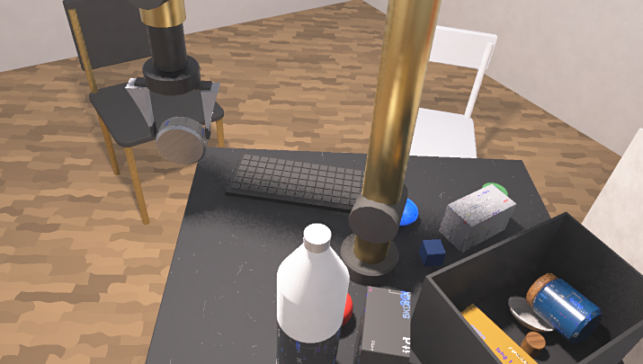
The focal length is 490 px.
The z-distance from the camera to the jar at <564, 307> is 76 cm.
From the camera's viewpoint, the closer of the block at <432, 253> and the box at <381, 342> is the box.
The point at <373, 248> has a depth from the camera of 84 cm.
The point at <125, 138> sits 190 cm from the camera.
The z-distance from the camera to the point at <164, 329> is 79 cm.
